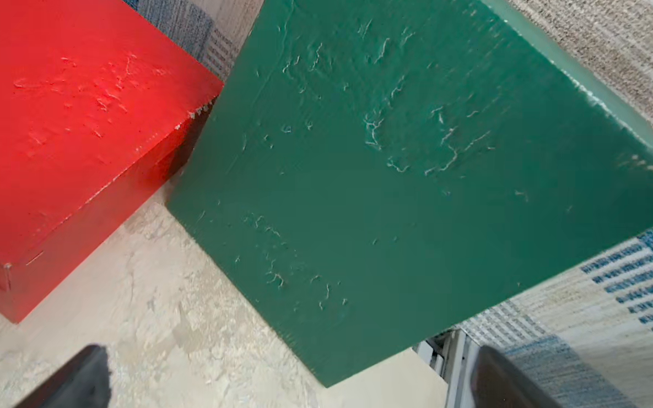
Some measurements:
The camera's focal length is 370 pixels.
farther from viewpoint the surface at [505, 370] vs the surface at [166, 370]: surface at [166, 370]
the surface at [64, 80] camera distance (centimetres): 27.7
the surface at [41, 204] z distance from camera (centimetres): 22.8
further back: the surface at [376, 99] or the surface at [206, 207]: surface at [206, 207]
